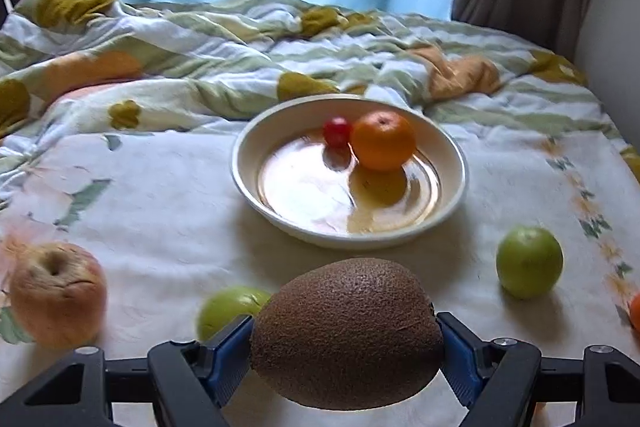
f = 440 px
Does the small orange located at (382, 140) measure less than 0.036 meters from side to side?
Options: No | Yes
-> No
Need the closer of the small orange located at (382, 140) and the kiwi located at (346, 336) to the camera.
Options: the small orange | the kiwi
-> the kiwi
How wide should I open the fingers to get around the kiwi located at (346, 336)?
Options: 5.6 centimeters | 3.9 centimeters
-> 5.6 centimeters
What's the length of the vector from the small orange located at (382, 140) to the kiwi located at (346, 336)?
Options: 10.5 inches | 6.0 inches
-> 10.5 inches
